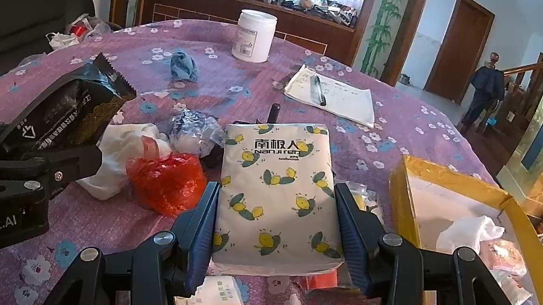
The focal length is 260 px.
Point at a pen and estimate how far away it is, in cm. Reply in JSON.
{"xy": [320, 92], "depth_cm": 50.0}
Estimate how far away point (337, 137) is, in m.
0.372
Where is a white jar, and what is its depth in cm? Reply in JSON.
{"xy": [253, 37], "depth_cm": 54.4}
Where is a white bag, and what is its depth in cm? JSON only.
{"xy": [121, 149], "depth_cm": 21.4}
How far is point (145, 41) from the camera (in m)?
0.508
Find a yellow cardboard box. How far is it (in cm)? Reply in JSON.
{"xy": [402, 188], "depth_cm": 24.2}
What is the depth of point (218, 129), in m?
0.254
